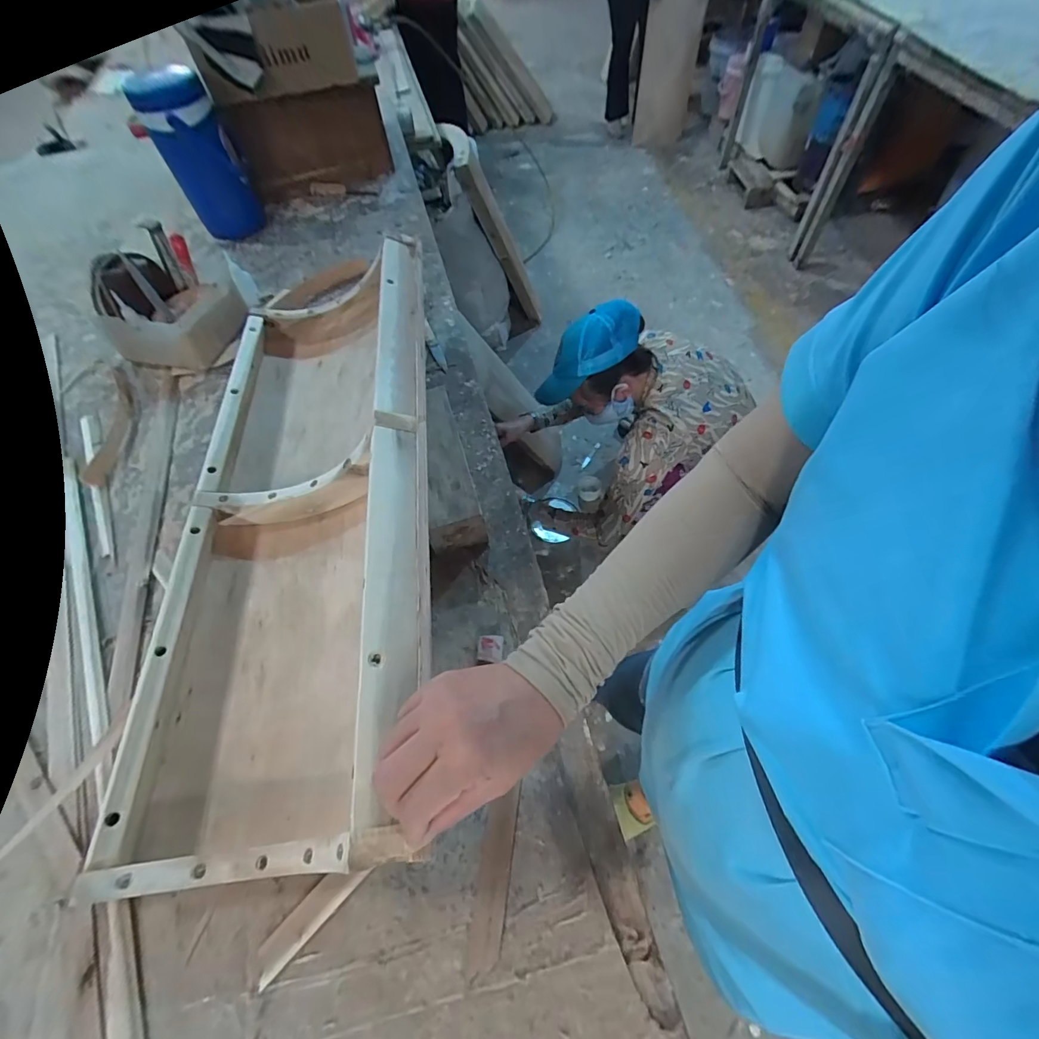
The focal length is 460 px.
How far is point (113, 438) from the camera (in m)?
0.669
